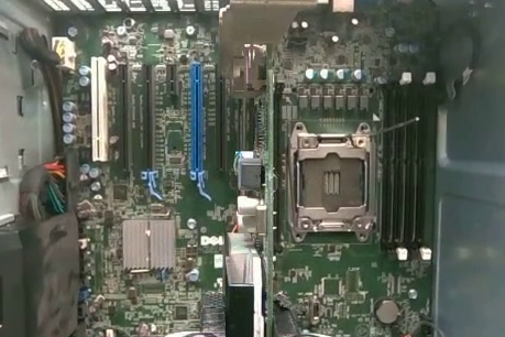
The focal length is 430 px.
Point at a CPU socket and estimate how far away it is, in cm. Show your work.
Position in the image: (330, 166)
Endpoints: (332, 134), (332, 231)
Size in the image = 231 - 134 = 97 px
Actual size ~ 8.3 cm
Distance = focal length * actual size / size in the image = 430 * 8.3 / 97 = 36.8 cm
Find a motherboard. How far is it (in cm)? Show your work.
Position in the image: (162, 133)
Endpoints: (79, 165), (432, 165)
Size in the image = 432 - 79 = 353 px
Actual size ~ 30.4 cm
Distance = focal length * actual size / size in the image = 430 * 30.4 / 353 = 37.0 cm
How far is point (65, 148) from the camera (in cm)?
36.8
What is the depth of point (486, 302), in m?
0.302
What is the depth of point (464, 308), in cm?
33.2
